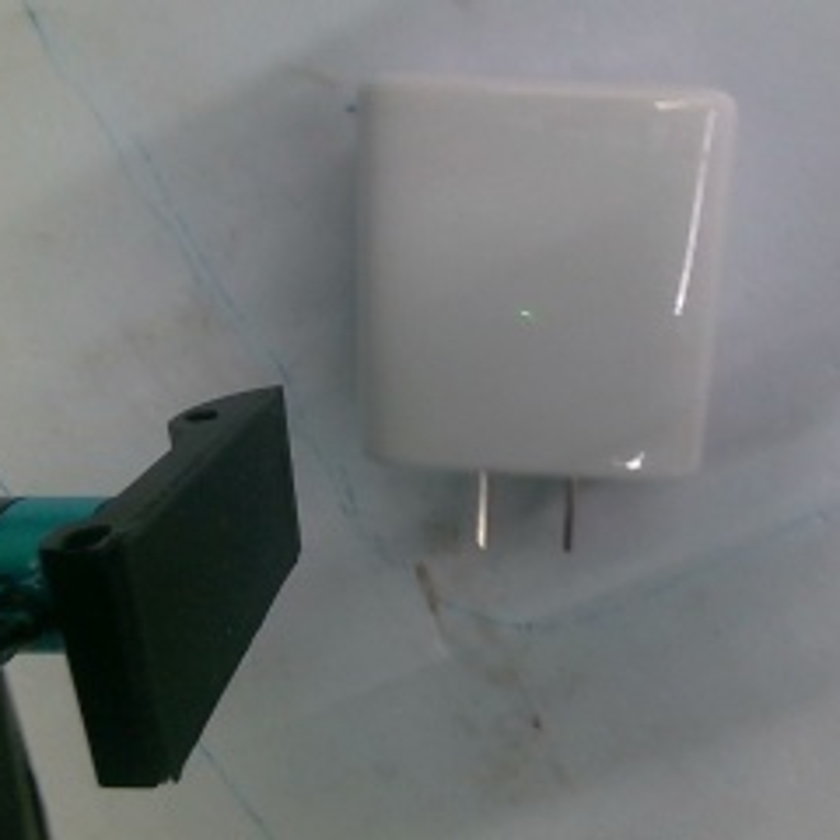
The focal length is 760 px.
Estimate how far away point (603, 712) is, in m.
0.136
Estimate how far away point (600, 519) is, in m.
0.127
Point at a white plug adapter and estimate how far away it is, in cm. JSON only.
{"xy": [547, 187], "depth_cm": 9.0}
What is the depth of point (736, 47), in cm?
11.0
